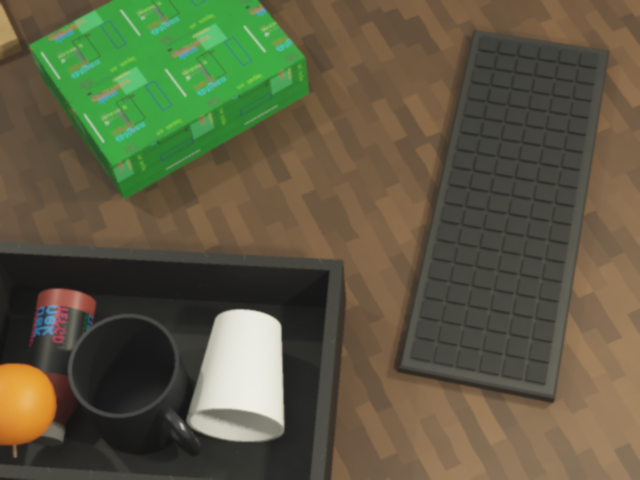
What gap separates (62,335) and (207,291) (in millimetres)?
128

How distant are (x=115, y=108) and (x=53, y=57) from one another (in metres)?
0.086

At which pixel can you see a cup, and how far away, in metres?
[240,380], 0.959 metres

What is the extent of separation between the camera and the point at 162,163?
44.22 inches

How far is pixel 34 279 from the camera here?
1.067 metres

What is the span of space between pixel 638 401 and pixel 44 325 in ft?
1.612

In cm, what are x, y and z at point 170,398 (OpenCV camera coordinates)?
(-11.5, 12.2, 95.4)

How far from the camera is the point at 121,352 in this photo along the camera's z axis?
102.8cm

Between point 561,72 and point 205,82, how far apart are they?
33.1 centimetres

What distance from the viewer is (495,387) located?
101.5cm

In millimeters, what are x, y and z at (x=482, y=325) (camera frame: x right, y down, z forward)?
(136, 72, 1035)

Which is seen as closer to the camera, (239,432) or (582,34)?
(239,432)

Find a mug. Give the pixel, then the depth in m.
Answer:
(132,380), 1.039 m

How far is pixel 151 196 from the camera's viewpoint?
3.716 feet

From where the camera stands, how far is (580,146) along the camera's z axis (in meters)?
1.114

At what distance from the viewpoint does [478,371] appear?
1019 mm

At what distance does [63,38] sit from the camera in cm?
115.1

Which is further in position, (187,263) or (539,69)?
(539,69)
